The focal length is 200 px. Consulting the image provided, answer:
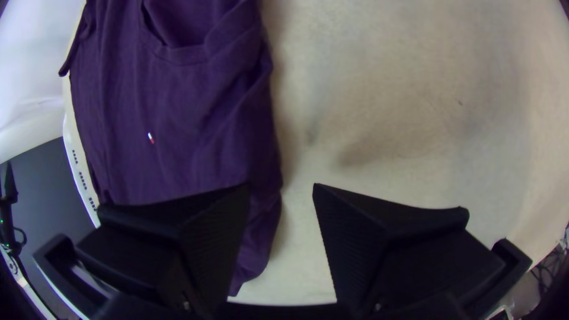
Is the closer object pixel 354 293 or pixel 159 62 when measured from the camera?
pixel 354 293

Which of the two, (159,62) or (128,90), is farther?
(128,90)

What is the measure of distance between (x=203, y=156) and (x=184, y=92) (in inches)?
1.71

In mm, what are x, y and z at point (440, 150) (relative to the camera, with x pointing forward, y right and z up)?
(98, 95, -9)

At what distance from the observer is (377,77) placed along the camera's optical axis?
101mm

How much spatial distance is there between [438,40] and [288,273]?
22.7 centimetres

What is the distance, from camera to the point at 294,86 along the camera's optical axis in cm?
11.9

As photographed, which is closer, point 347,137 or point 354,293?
point 354,293

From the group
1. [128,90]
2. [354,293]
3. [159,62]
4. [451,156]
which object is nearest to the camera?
[354,293]

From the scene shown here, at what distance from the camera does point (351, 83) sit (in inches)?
4.24

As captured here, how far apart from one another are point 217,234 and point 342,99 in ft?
0.306

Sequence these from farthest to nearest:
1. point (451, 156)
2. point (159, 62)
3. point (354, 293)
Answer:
point (159, 62) → point (451, 156) → point (354, 293)

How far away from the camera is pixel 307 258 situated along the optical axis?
15.5 cm

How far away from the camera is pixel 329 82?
0.366 feet

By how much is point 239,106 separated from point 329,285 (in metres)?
0.186

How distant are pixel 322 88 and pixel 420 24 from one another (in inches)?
2.85

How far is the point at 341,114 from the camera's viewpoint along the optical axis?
0.376 feet

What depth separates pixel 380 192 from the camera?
11.8 cm

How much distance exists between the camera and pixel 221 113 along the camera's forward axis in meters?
0.111

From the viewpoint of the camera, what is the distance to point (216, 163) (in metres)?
0.118

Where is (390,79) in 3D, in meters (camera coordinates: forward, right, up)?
(0.099, 0.059, 0.032)

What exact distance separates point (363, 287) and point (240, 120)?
0.092 m

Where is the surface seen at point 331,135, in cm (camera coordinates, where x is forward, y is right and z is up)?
(12.0, 2.8, 0.0)
